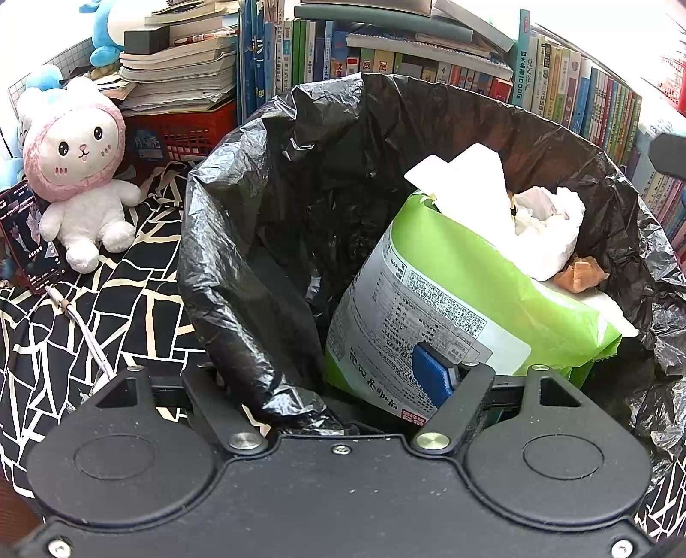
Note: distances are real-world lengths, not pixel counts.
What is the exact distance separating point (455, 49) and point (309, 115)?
0.826ft

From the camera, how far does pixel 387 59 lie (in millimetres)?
328

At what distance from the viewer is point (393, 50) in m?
0.31

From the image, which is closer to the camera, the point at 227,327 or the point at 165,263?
the point at 227,327

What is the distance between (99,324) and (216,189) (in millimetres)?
331

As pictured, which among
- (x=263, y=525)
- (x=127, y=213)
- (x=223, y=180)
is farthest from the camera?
(x=127, y=213)

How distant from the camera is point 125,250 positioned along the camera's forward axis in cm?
37.5

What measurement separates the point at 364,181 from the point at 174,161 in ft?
1.27

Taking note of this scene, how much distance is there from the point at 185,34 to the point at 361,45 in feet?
0.82

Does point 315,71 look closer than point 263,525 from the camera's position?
No

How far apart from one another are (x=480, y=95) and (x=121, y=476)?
0.950 feet

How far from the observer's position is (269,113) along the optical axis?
15.9 cm

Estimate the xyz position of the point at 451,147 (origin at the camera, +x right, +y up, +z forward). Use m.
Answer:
(0.090, 0.100, 0.238)

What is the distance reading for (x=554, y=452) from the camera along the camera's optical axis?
0.05 meters

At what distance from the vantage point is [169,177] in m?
0.46

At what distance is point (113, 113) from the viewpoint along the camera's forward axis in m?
0.32

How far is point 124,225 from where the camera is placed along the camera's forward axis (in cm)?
37.6

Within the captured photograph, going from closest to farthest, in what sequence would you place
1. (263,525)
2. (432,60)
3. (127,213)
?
(263,525) < (432,60) < (127,213)

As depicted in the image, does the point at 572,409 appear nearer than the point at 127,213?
Yes

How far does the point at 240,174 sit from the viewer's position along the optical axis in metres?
0.12

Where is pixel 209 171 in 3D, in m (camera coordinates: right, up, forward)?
(-0.051, 0.039, 0.114)

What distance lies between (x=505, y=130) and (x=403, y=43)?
0.608 feet

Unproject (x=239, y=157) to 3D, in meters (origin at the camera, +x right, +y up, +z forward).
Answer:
(-0.044, 0.048, 0.127)
